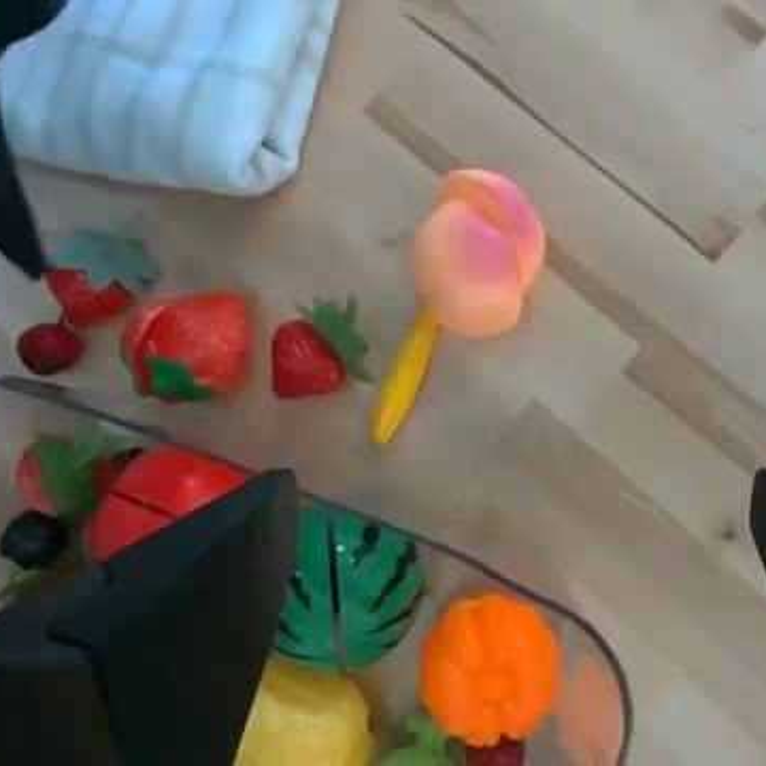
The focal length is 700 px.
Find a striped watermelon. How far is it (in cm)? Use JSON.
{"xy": [358, 562], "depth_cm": 22.9}
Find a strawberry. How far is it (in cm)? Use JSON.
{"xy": [320, 347], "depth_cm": 27.0}
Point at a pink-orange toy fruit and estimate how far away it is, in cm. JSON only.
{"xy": [479, 235], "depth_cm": 24.8}
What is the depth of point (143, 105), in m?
0.27
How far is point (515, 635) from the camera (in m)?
0.24
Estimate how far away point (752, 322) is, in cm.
27.5
